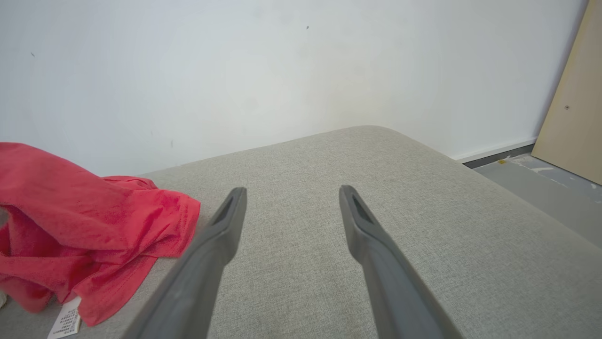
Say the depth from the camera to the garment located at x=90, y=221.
19.5 cm.
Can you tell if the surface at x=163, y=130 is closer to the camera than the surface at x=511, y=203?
No.
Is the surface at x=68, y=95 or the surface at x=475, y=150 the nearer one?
The surface at x=68, y=95.
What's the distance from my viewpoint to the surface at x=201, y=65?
50.0 cm.
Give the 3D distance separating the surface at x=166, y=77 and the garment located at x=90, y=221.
41.8 cm.
